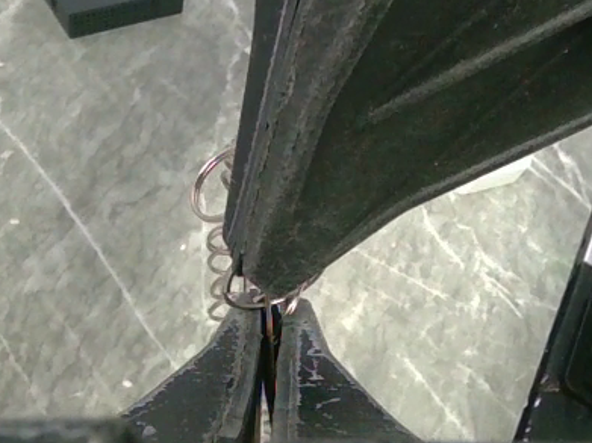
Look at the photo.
Point (317, 43) lies at roughly 8.6 cm from the camera.
A string stretched from point (586, 157) to point (317, 43) would measure 56.0 cm.
Taking depth into account, point (589, 136) and point (299, 209) are 57.4 cm apart.
